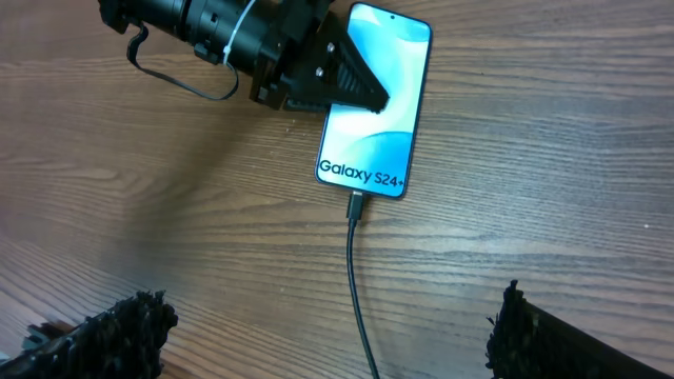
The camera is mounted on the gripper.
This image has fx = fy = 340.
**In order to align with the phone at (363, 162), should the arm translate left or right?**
Right.

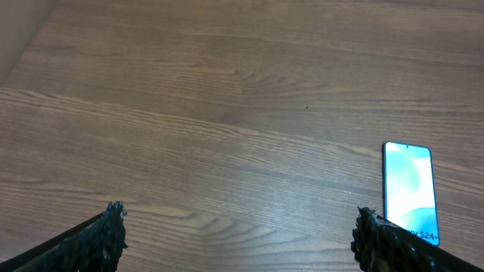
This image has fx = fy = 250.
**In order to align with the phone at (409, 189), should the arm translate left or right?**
Right.

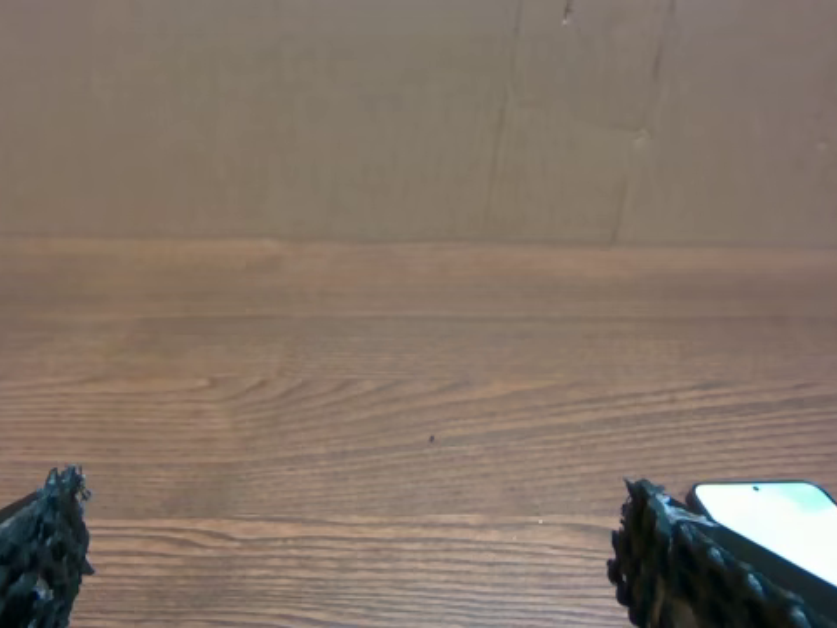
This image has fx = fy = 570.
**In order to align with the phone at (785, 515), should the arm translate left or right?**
Right.

